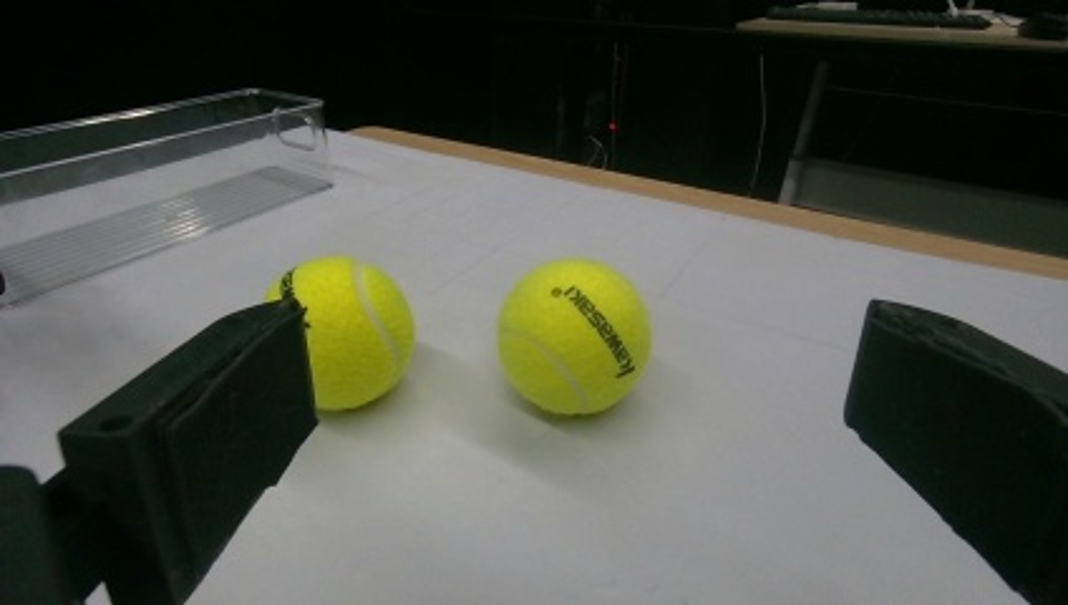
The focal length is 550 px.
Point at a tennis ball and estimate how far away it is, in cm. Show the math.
Pixel: (573, 321)
Opposite edges: (575, 258), (575, 414)
Apparent size = 414 − 258 = 156 px
True size ≈ 6.3 cm
Depth = focal length × true size ÷ apparent size = 550 × 6.3 ÷ 156 = 22.2 cm
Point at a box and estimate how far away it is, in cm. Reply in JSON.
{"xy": [127, 182], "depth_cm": 34.6}
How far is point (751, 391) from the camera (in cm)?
25.6
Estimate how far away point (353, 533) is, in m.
0.191
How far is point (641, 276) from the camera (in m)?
0.349
